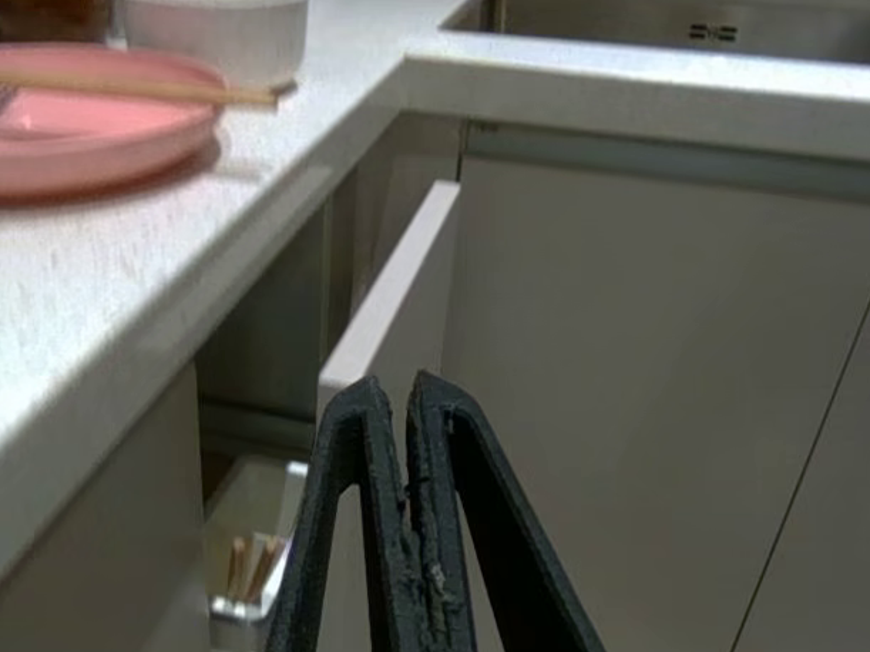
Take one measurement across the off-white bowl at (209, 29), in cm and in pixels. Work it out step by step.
Actual size ≈ 10.3 cm
Endpoints: (124, 27), (305, 33)
Size in the image = √((305 - 124)² + (33 - 27)²) = 181 px
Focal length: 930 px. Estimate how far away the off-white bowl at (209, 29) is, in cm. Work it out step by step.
Distance from the camera = focal length × actual size / size in the image = 930 × 10.3 / 181 = 52.9 cm
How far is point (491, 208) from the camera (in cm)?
73.9
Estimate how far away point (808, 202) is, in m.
0.67
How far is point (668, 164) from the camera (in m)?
0.68
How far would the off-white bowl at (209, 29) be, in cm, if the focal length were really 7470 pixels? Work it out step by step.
Distance from the camera = focal length × actual size / size in the image = 7470 × 10.3 / 181 = 425.1 cm
